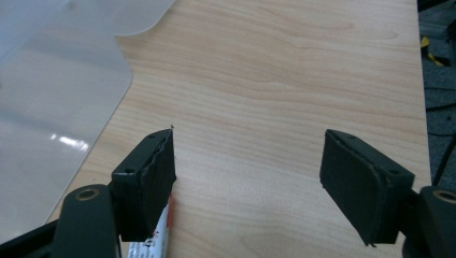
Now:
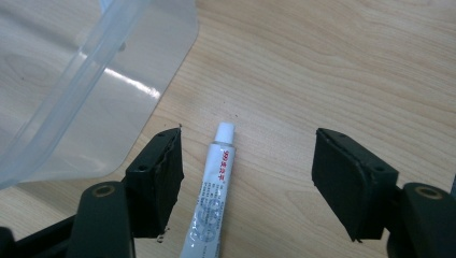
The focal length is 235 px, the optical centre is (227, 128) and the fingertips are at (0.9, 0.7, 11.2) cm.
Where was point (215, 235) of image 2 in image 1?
out of view
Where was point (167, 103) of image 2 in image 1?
[97, 155]
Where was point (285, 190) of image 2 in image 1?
[240, 236]
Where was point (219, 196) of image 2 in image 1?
[152, 256]
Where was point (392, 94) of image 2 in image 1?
[338, 108]
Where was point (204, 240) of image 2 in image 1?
out of view
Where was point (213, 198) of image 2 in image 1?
[145, 257]
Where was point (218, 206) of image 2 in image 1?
out of view
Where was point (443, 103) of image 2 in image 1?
[393, 110]
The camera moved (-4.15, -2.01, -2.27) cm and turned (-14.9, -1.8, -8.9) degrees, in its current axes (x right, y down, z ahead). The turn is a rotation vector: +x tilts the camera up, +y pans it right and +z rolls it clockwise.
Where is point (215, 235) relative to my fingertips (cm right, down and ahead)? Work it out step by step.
Same point in image 1: out of view, so can't triangulate
Estimated depth ≈ 17.0 cm
Right of the camera = (x - centre x) * depth / focal length = (215 - 227) * 17.0 / 235 = -0.9 cm
Down from the camera = (y - centre y) * depth / focal length = (235 - 128) * 17.0 / 235 = 7.7 cm
Offset = (right, down, depth) - fingertips = (-0.9, 7.7, 17.0) - (0.9, 0.7, 11.2) = (-1.8, 7.0, 5.8) cm
Would closing now pinch that exact spot? no
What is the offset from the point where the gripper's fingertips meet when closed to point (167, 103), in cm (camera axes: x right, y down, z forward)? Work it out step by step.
Same point in image 1: (97, 155)
Lens distortion: small
Without the rotation = (97, 155) rotated by (14.9, 1.8, 8.9) degrees = (107, 74)
Disparity in x = 107 - 167 = -60 px
Pixels from centre = 107 - 227 = -120 px
Depth = (focal length * move right - pixels from centre * move ahead) / disparity = (235 * (-4.15) - (-120) * (-2.27)) / (-60) = (-975.25 - 272.4) / (-60) = -1247.65 / (-60) = 20.8 cm
Right of the camera = (x - centre x) * depth / focal length = (167 - 227) * 20.8 / 235 = -5.3 cm
Down from the camera = (y - centre y) * depth / focal length = (103 - 128) * 20.8 / 235 = -2.2 cm
Offset = (right, down, depth) - fingertips = (-5.3, -2.2, 20.8) - (0.9, 0.7, 11.2) = (-6.2, -2.9, 9.6) cm
Would closing now pinch that exact spot? no
